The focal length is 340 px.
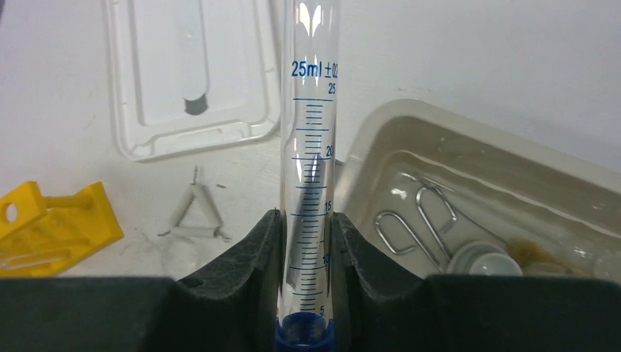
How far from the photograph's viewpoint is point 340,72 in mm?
383

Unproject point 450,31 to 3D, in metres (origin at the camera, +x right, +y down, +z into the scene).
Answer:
(0.149, -0.154, 0.361)

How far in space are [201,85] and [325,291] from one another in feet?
1.147

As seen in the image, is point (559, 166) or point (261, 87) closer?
point (559, 166)

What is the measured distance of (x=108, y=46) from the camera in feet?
1.464

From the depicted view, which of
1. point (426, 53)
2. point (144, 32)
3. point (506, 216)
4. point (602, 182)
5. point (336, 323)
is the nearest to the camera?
point (336, 323)

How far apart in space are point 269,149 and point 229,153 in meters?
0.049

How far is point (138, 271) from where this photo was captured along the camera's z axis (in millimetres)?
418

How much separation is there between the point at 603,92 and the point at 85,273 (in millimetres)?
615

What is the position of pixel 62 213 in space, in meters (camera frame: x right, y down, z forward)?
(-0.312, 0.047, 0.429)

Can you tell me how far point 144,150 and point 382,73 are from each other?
11.77 inches

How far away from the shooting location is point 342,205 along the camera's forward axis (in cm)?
22.9

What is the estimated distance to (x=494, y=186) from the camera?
0.312 m

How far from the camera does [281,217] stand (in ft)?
0.438

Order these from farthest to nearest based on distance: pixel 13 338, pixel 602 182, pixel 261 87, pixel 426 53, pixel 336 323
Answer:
pixel 261 87 → pixel 426 53 → pixel 602 182 → pixel 336 323 → pixel 13 338

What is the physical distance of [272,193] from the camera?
39.0 cm

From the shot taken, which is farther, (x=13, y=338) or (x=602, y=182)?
(x=602, y=182)

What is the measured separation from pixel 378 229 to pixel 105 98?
38.2 centimetres

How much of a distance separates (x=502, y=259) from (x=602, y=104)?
18.6 centimetres

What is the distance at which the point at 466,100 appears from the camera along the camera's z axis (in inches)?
13.92

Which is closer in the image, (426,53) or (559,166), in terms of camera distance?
(559,166)

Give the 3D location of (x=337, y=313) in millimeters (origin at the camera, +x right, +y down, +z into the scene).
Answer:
(8, 42, 105)

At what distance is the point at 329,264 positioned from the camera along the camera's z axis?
0.437 feet
